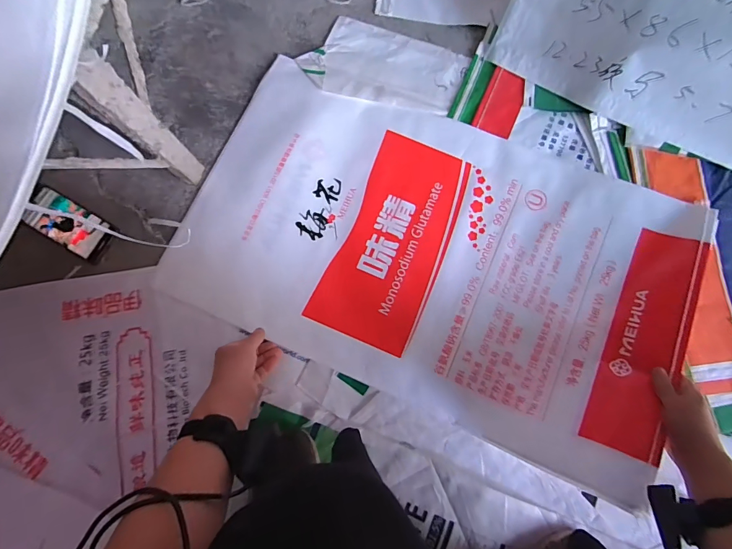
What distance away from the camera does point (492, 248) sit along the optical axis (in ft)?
2.243

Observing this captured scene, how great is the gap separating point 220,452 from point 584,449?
50.1 centimetres

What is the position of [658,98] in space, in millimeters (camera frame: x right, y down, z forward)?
(504, -303, 625)

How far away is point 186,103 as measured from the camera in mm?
773

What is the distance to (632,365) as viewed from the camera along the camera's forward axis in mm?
582

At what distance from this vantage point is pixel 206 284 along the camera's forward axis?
681 millimetres

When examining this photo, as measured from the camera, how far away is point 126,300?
27.63 inches

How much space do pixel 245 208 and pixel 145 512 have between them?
46.8 centimetres

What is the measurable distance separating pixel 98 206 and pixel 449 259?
64.6cm

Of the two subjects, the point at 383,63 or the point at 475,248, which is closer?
the point at 475,248

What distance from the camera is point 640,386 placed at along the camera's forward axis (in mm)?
559

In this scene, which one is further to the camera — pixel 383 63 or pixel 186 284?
pixel 383 63

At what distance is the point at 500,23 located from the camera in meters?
0.724

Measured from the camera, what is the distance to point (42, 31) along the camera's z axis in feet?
0.944

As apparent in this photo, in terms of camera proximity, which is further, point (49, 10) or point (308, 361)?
point (308, 361)

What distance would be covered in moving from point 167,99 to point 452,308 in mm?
688

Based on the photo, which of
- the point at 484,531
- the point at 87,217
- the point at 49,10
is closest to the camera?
the point at 49,10

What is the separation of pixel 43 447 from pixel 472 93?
38.15 inches

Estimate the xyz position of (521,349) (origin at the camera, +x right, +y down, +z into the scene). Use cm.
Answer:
(27.0, 12.9, 65.0)

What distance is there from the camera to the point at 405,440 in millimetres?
646

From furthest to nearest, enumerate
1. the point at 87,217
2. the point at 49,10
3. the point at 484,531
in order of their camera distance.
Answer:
the point at 87,217 > the point at 484,531 > the point at 49,10

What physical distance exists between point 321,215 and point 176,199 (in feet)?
0.892

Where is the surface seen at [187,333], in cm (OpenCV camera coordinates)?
(-30.3, 9.9, 68.0)
